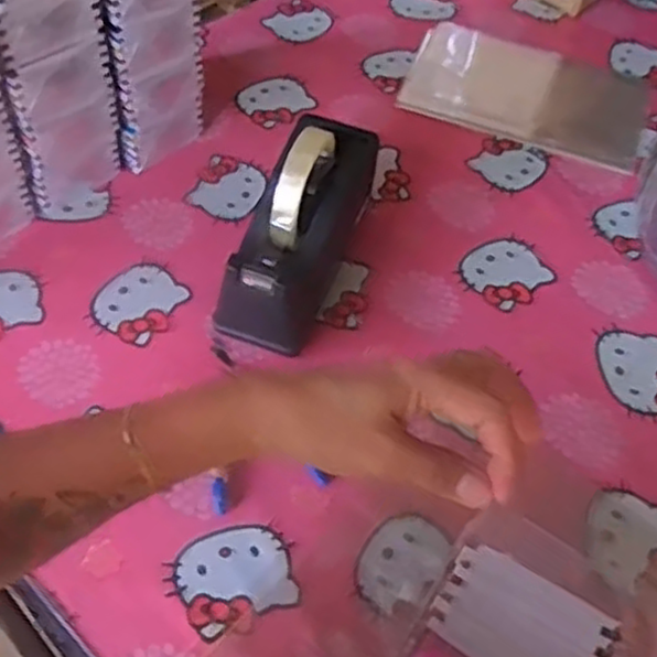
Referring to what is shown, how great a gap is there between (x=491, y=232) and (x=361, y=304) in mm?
167

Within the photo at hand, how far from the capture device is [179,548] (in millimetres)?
586

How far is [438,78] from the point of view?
1.225m

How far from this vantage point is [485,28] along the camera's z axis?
1031mm

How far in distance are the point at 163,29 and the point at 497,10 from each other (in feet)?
1.682

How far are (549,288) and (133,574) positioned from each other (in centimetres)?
44.0

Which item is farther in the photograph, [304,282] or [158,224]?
[158,224]

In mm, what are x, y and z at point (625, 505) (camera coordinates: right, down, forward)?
(226, 134, 633)

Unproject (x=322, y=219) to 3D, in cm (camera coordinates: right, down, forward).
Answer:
(-0.5, -9.2, 68.1)

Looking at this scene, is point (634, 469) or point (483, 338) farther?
point (483, 338)

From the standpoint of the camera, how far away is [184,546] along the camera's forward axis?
587 mm

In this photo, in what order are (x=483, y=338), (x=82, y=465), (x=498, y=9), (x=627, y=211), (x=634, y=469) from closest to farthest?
(x=82, y=465) → (x=634, y=469) → (x=483, y=338) → (x=627, y=211) → (x=498, y=9)

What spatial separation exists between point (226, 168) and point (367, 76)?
229mm

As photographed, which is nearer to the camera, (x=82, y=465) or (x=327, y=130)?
(x=82, y=465)

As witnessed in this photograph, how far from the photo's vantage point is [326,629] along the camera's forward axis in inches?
22.07

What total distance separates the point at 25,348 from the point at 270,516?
0.251m

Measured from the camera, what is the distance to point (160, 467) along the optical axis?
0.397 meters

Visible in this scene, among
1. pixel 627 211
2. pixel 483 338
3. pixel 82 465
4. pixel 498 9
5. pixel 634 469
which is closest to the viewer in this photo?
pixel 82 465

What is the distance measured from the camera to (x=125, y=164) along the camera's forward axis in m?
0.796

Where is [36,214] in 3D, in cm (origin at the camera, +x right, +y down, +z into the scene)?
(-27.4, -10.7, 74.9)

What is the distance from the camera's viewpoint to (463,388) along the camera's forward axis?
39.5 cm

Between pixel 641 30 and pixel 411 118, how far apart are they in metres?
0.363

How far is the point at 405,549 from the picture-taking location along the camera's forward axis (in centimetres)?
59.9
